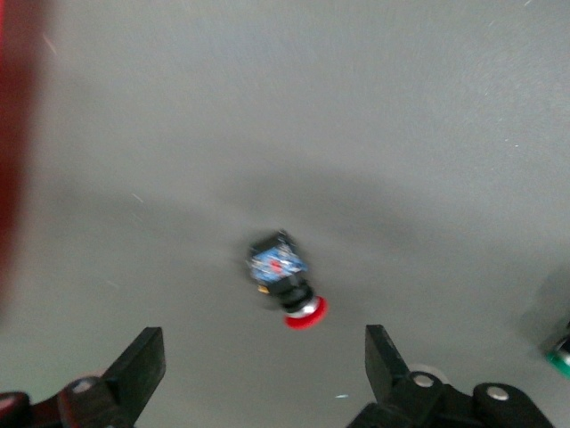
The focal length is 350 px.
Question: Is the point at (277, 384) more than 0.6 metres from where the picture was taken?
Answer: nope

Question: How far back from the lens is the point at (188, 29) (m)?
Answer: approx. 0.227 metres

Question: Give me the range from the camera to the point at (208, 70). Give it in m.
Answer: approx. 0.237 metres

Question: How far is it from the point at (188, 29) over to the point at (422, 117) (m)?
Answer: approx. 0.175 metres

Question: I'm checking: the point at (6, 130) further than 0.5 metres from the camera?
Answer: nope

Question: Camera distance of the point at (375, 172) (m)?
Answer: approx. 0.268 metres

